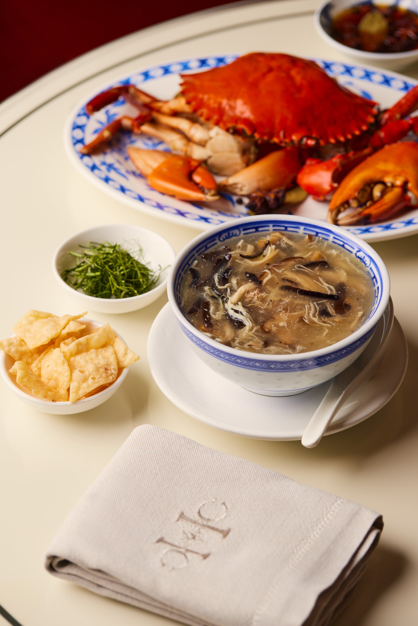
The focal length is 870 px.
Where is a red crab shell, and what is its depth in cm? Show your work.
Location: (277, 101)
Opposite edges: (181, 84), (373, 116)
Apparent size = √((373 − 181)² + (116 − 84)²) = 195 px
True size ≈ 16.5 cm
Distance = focal length × true size / apparent size = 870 × 16.5 / 195 = 73.6 cm
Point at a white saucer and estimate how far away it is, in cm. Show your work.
Location: (255, 406)
Opposite edges: (153, 376), (388, 400)
Apparent size = √((388 − 153)² + (400 − 376)²) = 236 px
True size ≈ 13.3 cm
Distance = focal length × true size / apparent size = 870 × 13.3 / 236 = 49.0 cm
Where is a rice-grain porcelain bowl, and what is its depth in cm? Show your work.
Location: (280, 364)
Opposite edges: (173, 310), (381, 313)
Apparent size = √((381 − 173)² + (313 − 310)²) = 208 px
True size ≈ 11.2 cm
Distance = focal length × true size / apparent size = 870 × 11.2 / 208 = 46.8 cm
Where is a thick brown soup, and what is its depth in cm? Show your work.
Location: (277, 293)
Opposite edges: (181, 293), (373, 293)
Apparent size = 373 − 181 = 192 px
True size ≈ 11.1 cm
Distance = focal length × true size / apparent size = 870 × 11.1 / 192 = 50.3 cm
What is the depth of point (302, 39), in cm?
91.4
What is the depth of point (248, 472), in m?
0.443
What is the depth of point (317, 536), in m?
0.418
